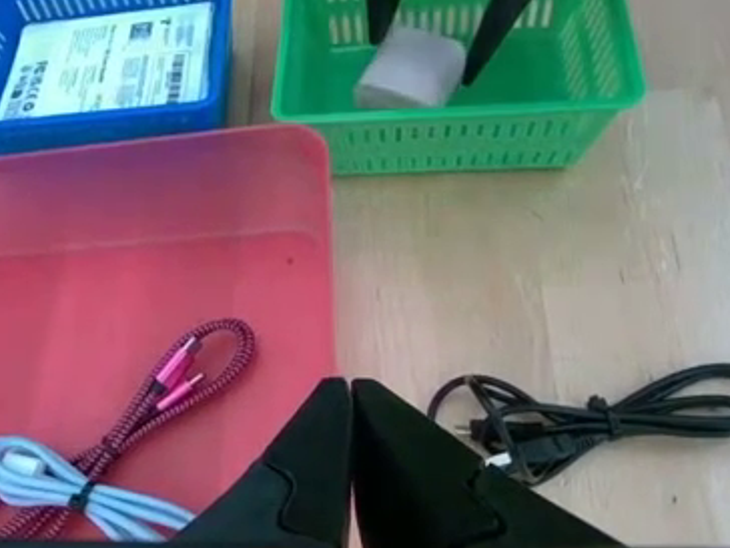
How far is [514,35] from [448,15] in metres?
0.039

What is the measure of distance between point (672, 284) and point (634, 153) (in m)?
0.071

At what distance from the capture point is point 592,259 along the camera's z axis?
308 millimetres

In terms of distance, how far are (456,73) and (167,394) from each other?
0.684 ft

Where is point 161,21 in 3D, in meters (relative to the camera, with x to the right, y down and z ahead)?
(-0.116, -0.143, 0.360)

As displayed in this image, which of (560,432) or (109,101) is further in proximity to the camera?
(109,101)

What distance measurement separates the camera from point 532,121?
28.8cm

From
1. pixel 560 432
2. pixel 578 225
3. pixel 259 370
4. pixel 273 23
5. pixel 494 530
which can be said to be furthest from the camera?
pixel 273 23

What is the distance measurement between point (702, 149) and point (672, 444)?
0.147 meters

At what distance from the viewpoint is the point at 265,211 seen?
31.2 cm

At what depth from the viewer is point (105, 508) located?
23.8 centimetres

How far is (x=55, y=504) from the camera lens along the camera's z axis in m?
0.241

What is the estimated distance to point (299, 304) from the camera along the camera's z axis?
0.996 ft

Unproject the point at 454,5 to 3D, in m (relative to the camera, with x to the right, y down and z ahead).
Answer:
(0.045, -0.141, 0.357)

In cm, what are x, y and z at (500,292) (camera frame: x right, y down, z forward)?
(5.9, 0.8, 30.2)

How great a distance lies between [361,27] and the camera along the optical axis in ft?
1.201

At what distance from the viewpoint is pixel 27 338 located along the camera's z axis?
300 mm

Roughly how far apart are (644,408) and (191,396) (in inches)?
7.24

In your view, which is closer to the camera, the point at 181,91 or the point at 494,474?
the point at 494,474

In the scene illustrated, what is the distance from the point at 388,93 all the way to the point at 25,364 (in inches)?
8.69

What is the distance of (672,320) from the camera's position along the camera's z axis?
0.960 feet

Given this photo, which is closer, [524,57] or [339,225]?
[339,225]

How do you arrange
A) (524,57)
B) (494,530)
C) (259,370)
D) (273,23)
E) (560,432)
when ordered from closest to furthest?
(494,530)
(560,432)
(259,370)
(524,57)
(273,23)
